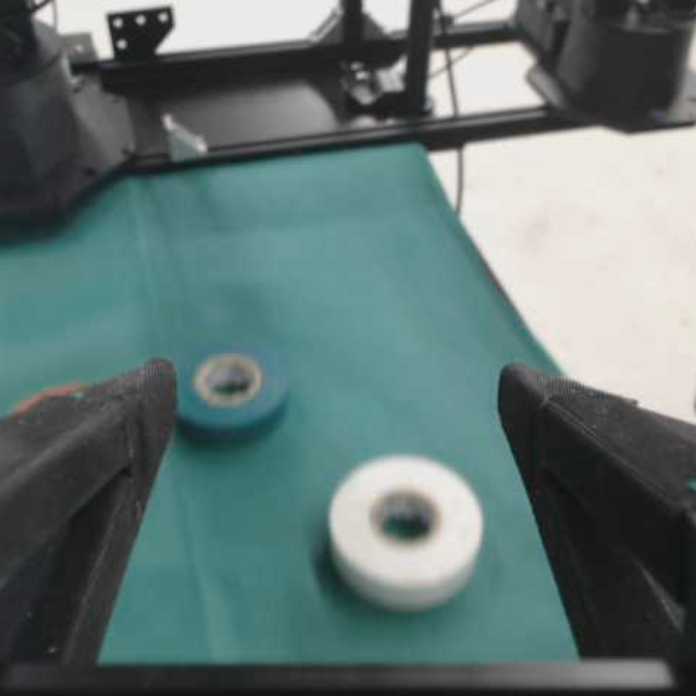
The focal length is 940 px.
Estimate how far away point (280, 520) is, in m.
0.491
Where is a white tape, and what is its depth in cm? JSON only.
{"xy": [405, 521], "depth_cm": 49.4}
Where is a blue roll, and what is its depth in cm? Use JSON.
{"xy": [233, 383], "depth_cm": 55.2}
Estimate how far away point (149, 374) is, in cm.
14.9
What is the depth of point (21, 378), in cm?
56.3
